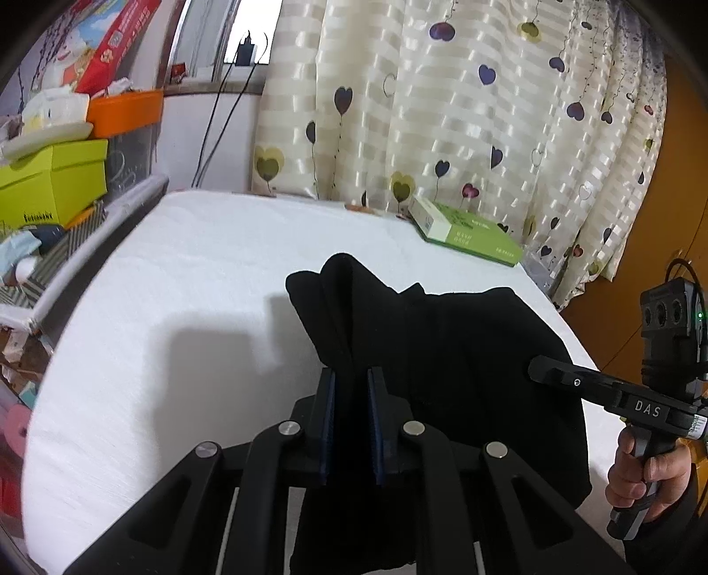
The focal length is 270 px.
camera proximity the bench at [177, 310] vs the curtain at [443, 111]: bench
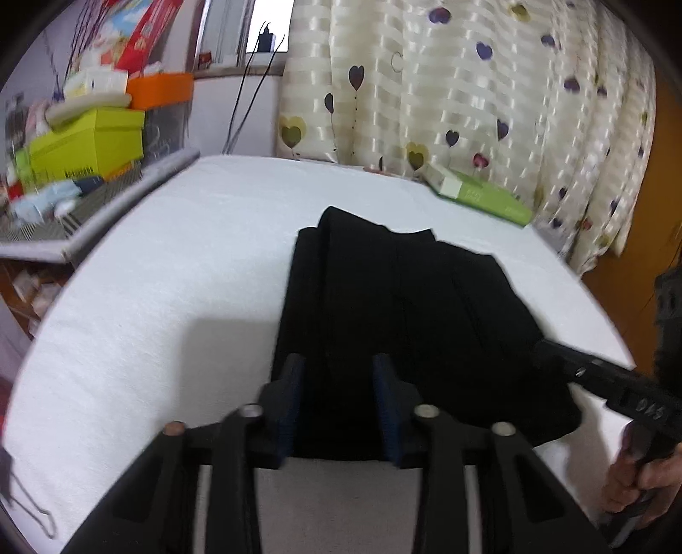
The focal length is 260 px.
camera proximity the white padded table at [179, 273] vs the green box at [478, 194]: white padded table
